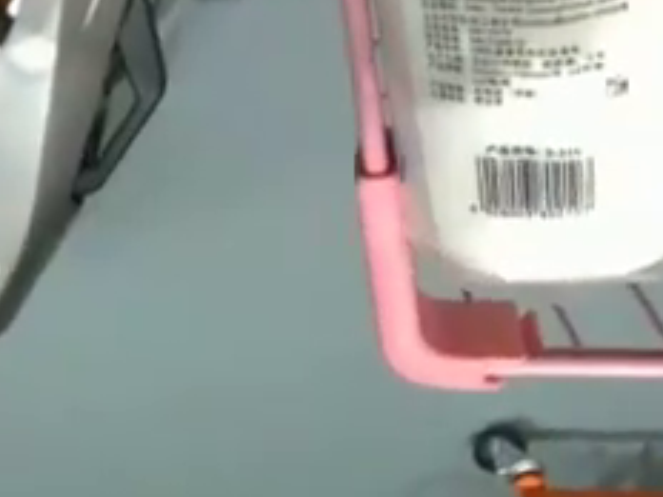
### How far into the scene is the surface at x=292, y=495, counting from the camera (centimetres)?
139.5 centimetres, roughly.

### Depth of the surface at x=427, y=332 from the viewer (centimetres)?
That's 28.4 centimetres.

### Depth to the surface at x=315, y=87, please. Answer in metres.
The camera is 0.950 metres from the surface at x=315, y=87.

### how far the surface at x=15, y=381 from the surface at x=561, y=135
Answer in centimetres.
My estimate is 115.2 centimetres.

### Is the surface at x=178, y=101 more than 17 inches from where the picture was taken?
yep

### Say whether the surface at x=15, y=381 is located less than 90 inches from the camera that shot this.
yep

